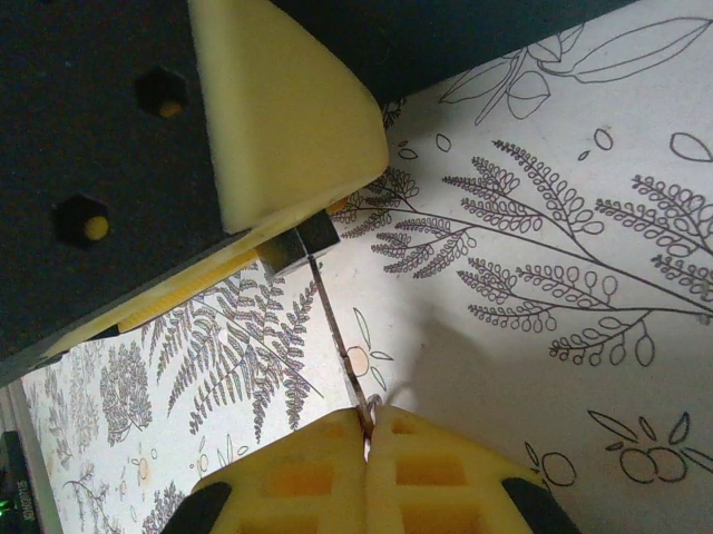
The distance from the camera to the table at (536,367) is 8.1 centimeters.
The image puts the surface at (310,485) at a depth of 7.3 centimeters.
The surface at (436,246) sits 10.0 centimeters from the camera.
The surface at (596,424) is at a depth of 7.3 centimeters.
